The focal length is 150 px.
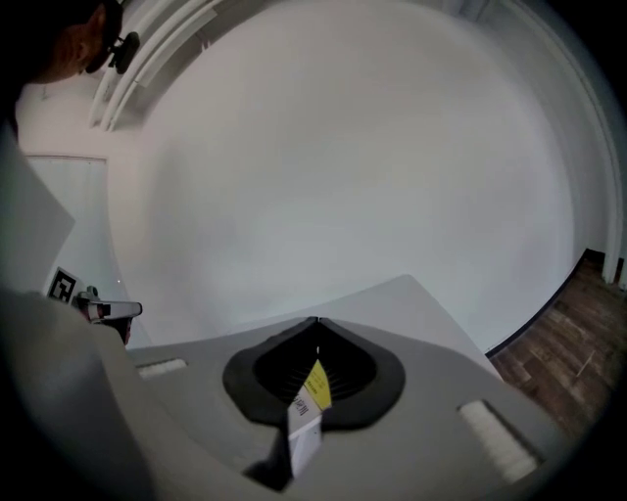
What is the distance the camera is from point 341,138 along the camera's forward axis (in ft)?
1.25

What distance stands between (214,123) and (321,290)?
0.81 meters

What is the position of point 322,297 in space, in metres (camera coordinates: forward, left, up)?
(0.504, -0.028, -0.178)

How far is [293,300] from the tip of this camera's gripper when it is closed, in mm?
458

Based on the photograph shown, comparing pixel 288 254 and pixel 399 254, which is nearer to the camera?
pixel 399 254

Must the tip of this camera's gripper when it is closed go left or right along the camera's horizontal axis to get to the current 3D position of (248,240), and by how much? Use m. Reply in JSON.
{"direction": "left", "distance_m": 0.238}

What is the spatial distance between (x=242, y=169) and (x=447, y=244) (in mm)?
730

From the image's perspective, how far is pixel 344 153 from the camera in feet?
1.27

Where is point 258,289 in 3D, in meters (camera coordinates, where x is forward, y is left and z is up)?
(0.555, 0.225, -0.166)

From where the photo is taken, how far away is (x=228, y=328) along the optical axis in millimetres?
643

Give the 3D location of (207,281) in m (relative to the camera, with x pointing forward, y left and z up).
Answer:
(0.609, 0.516, -0.163)

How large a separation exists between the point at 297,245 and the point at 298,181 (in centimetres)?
20.4

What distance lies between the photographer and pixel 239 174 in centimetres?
47.0

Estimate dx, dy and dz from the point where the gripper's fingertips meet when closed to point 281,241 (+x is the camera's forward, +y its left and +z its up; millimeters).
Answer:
(384, 105, 74)

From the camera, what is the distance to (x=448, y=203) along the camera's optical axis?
0.35m

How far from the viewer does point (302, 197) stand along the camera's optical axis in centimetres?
44.5

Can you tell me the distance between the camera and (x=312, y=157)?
0.41 m

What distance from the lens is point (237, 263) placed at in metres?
0.55

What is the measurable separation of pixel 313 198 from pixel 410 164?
1.019 feet

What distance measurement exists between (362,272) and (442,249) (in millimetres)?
267

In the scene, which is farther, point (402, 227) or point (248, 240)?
point (248, 240)

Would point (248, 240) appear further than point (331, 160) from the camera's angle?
Yes

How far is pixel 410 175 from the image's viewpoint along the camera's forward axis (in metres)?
0.36

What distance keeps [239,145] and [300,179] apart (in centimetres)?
28.4

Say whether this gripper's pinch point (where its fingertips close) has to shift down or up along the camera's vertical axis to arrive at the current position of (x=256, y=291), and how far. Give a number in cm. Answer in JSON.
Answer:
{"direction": "down", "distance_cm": 12.3}
